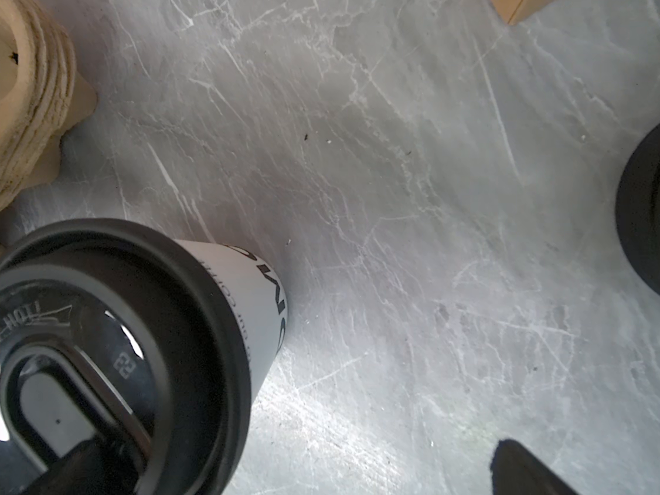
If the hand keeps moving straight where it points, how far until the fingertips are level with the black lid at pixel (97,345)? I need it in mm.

13 millimetres.

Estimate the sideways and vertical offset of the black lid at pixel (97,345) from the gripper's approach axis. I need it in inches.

1.8 inches left and 0.9 inches up.

